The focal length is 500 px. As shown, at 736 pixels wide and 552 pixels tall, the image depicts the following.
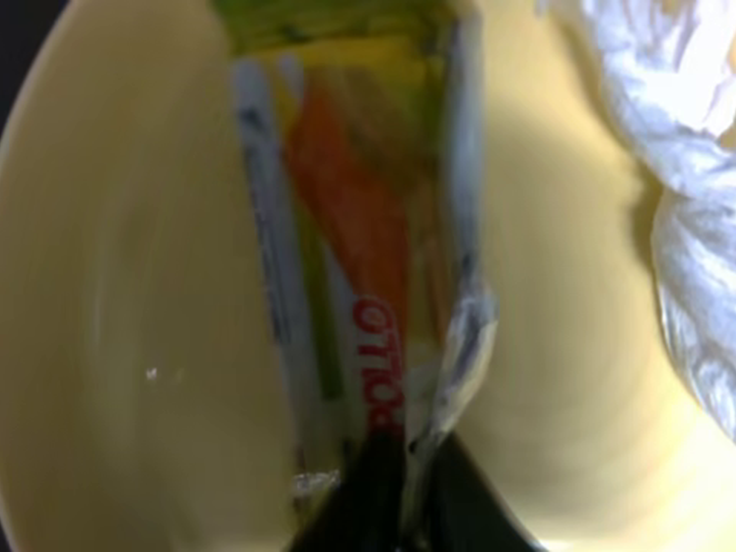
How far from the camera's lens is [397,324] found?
0.289 ft

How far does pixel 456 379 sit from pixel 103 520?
6.4cm

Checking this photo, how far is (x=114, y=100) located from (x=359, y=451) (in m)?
0.069

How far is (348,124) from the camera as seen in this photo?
3.36 inches

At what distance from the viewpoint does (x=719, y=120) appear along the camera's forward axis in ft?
0.269

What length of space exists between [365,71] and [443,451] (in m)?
0.065

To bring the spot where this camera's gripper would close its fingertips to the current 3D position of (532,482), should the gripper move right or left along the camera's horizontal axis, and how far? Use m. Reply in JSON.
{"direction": "right", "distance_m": 0.027}

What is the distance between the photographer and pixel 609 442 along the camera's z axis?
3.78 inches

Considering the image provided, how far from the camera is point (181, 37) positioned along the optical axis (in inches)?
3.25

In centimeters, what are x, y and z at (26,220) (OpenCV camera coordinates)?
(-5.2, -0.9, 7.9)

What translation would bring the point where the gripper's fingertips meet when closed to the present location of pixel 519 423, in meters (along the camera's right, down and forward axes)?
(0.024, -0.005, 0.002)

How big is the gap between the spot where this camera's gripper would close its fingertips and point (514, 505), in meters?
0.026

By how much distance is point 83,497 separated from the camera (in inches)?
3.34

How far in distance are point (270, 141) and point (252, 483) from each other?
63 millimetres

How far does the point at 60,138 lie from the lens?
0.080 meters

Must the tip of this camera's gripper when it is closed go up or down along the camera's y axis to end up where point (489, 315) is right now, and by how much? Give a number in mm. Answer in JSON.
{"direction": "up", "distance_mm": 26}

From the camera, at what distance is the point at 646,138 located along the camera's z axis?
81 mm

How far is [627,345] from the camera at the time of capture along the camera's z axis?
95 mm

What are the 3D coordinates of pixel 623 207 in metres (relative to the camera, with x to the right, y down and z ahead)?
(0.050, -0.013, 0.093)

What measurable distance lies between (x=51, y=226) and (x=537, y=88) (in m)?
0.087

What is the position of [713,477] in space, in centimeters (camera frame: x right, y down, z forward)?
(7.1, 4.1, 9.6)

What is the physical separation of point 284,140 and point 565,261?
0.057 m
